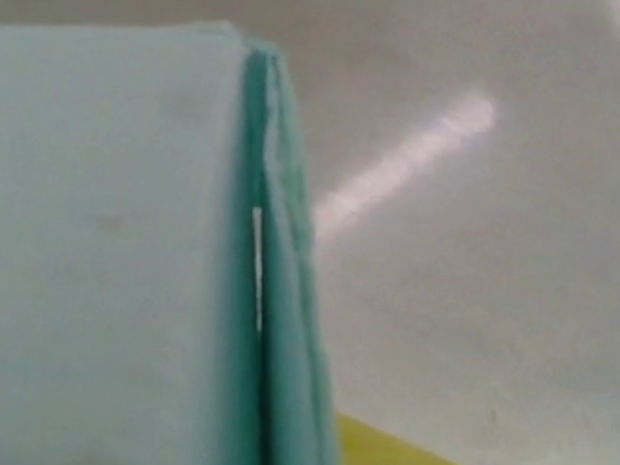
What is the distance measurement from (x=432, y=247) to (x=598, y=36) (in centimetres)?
4.4

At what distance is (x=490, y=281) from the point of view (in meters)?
0.140

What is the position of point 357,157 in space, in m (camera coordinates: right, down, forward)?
(0.008, -0.013, 0.123)

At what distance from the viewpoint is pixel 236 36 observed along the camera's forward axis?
0.361 ft

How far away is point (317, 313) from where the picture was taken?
140mm

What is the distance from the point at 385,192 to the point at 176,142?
0.036 m

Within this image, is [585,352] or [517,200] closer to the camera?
[517,200]

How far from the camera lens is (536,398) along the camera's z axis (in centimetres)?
15.8

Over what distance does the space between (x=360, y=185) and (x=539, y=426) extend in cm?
7.2

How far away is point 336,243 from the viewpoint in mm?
132

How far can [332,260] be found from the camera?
134 mm

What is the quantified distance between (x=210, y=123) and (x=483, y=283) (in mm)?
58

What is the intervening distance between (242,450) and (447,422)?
88mm

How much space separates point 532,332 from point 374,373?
3.1 centimetres

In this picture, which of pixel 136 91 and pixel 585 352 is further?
pixel 585 352

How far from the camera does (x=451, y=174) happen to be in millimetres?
127

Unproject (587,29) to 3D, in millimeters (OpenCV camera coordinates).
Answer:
(42, -31, 115)

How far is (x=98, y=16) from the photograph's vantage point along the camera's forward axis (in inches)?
4.14

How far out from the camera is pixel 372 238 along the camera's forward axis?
5.21 inches

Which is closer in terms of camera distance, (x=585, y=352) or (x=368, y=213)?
(x=368, y=213)

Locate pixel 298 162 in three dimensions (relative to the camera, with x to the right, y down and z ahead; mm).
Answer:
(-2, -12, 122)
